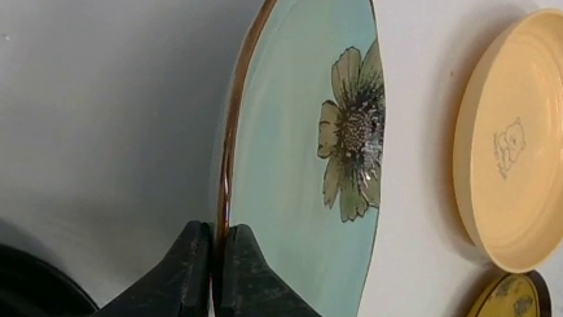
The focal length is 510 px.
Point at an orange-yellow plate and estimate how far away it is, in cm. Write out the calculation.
Position in the image: (529, 133)
Opposite edges: (509, 270), (541, 11)
Apparent span = sqrt((541 - 509)^2 + (270 - 11)^2) = 261 px
Physical span ≈ 19.5 cm
Depth = focal length * physical span / apparent span = 510 * 19.5 / 261 = 38.1 cm
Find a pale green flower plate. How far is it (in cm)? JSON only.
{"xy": [309, 142], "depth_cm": 21.2}
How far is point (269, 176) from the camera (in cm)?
19.0
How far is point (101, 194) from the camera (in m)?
0.21
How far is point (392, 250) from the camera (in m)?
0.33
